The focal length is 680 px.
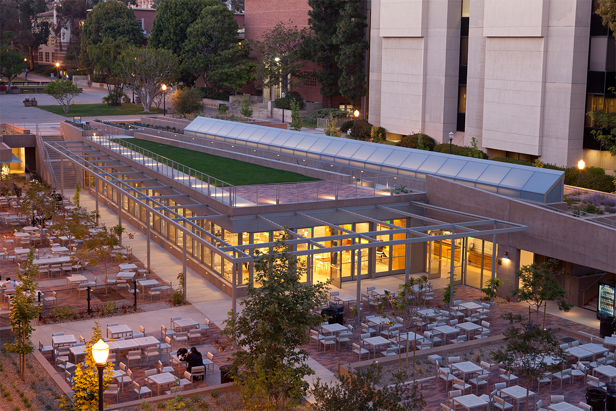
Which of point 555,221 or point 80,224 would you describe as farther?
point 80,224

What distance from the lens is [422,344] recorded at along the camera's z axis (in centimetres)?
2062

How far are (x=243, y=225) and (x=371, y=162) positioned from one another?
10.4 m

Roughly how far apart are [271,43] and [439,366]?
59.1m

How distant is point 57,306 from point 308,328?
11.8m

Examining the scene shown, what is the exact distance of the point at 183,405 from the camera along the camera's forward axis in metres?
15.2

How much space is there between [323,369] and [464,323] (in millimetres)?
5345

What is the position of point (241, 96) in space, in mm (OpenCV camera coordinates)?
(-7891, -12850, 79688)

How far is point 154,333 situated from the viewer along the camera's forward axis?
2186 centimetres

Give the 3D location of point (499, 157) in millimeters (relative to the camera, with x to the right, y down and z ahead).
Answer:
(11948, -2959, 42156)

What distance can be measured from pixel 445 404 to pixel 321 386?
14.9 ft

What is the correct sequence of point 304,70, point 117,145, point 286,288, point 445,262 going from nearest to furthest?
point 286,288 → point 445,262 → point 117,145 → point 304,70

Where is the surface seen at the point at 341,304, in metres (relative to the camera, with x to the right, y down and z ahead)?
(1.23, 3.63, 24.84)

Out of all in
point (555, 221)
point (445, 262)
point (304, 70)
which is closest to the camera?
point (555, 221)

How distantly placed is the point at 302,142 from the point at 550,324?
66.0 ft

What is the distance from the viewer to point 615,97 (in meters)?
38.5

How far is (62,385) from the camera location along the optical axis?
56.0 ft

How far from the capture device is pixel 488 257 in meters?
27.5

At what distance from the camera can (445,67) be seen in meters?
49.8

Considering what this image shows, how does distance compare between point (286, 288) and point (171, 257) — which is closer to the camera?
point (286, 288)

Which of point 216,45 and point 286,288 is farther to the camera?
point 216,45

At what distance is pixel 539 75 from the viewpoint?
4100 centimetres

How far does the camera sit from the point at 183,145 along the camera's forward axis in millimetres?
46062
